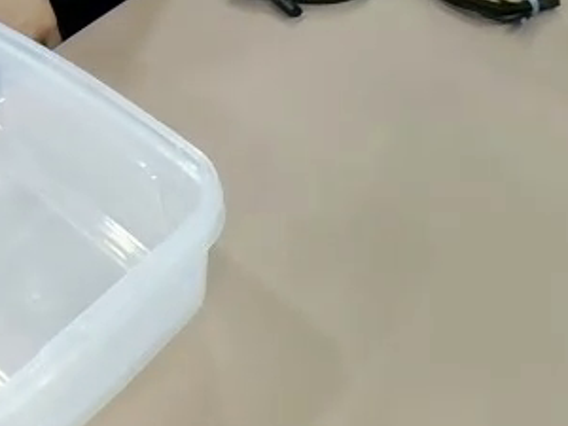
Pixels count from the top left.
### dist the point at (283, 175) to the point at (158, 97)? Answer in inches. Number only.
5.8

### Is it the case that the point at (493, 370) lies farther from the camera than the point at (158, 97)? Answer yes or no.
No.

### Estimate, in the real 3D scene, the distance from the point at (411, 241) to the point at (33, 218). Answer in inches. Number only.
11.4

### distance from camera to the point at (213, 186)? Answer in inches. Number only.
15.2

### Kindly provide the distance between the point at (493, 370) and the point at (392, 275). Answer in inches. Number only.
3.9

